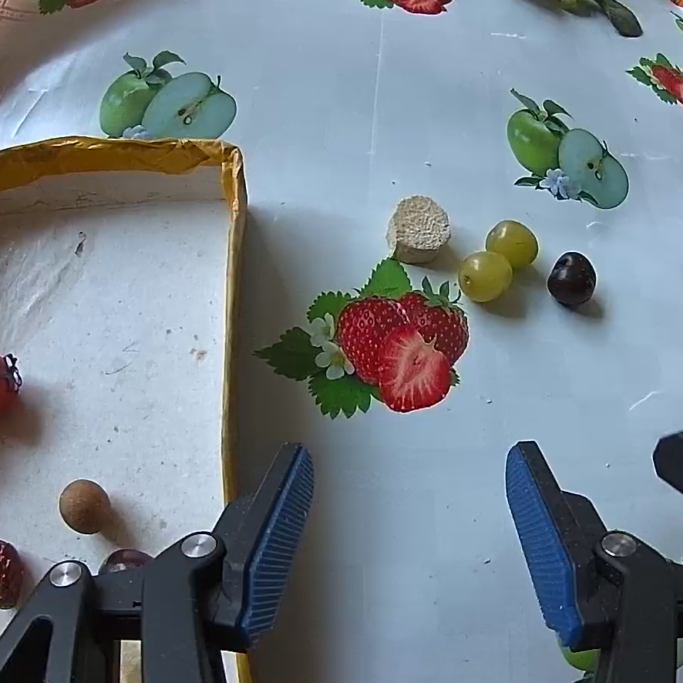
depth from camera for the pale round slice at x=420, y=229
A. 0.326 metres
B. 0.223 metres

B

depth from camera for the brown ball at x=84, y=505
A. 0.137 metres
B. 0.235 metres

A

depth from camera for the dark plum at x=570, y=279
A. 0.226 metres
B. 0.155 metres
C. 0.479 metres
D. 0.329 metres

A

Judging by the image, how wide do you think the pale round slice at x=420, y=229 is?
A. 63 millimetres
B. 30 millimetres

B

